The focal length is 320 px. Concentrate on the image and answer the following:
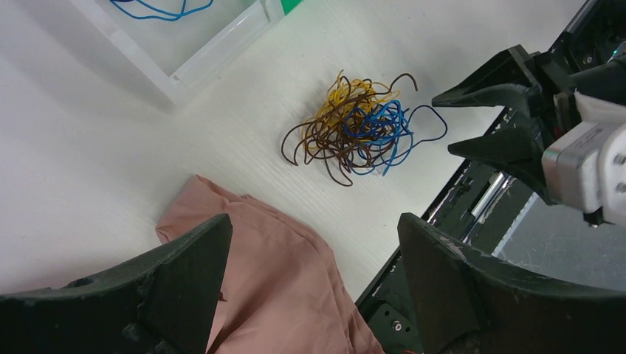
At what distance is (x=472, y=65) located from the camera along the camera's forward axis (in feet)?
1.256

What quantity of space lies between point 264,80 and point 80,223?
20.3 centimetres

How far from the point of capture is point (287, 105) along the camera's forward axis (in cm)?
31.4

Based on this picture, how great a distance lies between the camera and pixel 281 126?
31.4 cm

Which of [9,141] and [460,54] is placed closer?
[9,141]

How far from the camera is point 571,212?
0.470 metres

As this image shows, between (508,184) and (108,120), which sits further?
(508,184)

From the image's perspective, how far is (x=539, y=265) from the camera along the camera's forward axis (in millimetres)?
460

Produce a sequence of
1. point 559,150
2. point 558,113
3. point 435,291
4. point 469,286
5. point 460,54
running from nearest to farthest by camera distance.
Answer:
point 469,286 < point 435,291 < point 559,150 < point 558,113 < point 460,54

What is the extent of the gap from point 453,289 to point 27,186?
0.316m

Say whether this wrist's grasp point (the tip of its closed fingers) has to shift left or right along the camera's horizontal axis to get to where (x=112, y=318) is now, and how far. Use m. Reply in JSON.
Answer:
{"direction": "left", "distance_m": 0.039}

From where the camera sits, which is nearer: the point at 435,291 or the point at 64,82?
the point at 435,291

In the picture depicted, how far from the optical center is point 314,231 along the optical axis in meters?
0.332

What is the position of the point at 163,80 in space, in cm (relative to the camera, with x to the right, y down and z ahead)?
(-11.2, -7.1, 22.9)

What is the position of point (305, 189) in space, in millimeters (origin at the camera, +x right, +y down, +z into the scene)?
(-13, 12, 330)

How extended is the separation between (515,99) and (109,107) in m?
0.323

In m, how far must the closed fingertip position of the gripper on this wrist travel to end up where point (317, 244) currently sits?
0.180

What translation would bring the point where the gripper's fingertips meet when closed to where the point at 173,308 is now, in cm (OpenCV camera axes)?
(-3.8, 1.8, -6.1)

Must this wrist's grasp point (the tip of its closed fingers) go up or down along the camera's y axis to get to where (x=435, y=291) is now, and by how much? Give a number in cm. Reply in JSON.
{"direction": "down", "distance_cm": 1.8}

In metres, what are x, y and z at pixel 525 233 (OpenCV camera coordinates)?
(0.291, 0.078, 0.443)

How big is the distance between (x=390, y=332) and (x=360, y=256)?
0.346 ft

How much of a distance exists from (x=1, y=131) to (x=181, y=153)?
0.128 metres

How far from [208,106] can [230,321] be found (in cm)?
20.2

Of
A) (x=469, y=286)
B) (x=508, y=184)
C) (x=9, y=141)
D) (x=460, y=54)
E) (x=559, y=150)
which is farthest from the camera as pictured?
(x=508, y=184)

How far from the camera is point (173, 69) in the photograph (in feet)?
0.899

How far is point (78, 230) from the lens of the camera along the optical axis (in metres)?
0.266

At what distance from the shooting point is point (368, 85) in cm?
30.1
